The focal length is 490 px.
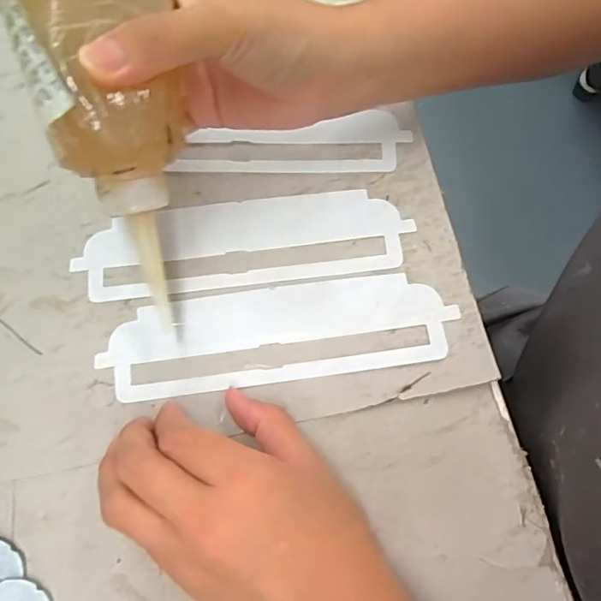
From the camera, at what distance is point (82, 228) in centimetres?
28.3

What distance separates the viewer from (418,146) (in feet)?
0.968

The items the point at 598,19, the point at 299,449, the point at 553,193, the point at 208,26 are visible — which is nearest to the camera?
the point at 208,26

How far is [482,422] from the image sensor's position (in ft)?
0.832

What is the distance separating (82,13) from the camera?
0.586ft

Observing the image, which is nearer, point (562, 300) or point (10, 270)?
point (562, 300)

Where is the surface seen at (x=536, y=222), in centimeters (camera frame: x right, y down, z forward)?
(60.3, -20.0, 124.1)

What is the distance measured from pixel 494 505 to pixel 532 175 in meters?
1.133

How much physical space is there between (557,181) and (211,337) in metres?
1.180

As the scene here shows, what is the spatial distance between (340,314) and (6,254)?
196 millimetres

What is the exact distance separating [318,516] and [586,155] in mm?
1221

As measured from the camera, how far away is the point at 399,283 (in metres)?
0.273

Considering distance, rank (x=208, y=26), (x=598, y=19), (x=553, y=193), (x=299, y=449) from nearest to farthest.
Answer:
(x=208, y=26) < (x=299, y=449) < (x=598, y=19) < (x=553, y=193)

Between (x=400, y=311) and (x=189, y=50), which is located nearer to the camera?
(x=189, y=50)

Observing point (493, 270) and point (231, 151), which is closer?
point (231, 151)

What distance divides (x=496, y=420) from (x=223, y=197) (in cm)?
19.6

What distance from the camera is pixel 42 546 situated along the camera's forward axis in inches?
9.45

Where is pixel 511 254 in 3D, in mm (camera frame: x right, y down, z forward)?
(552, -120, 1271)

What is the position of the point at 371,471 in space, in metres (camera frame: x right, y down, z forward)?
(0.036, 0.087, 0.248)

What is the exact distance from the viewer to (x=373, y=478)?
24.7 cm

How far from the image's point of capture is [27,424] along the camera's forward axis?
0.838 feet

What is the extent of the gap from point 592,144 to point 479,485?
3.780ft

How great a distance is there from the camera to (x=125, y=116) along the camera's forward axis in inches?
7.64
